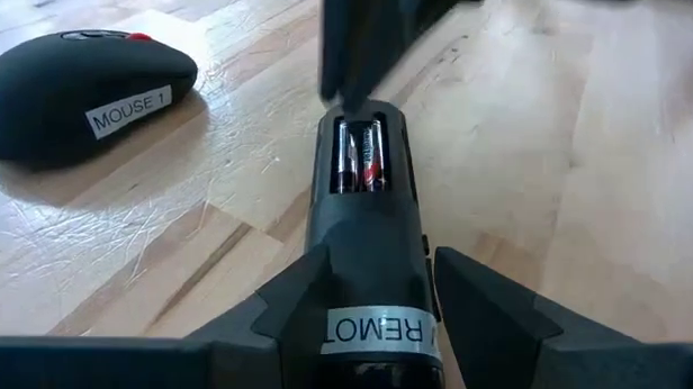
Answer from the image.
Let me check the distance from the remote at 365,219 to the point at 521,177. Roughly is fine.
9cm
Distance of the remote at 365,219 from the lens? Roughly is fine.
12cm
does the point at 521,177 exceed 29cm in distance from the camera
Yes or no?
no
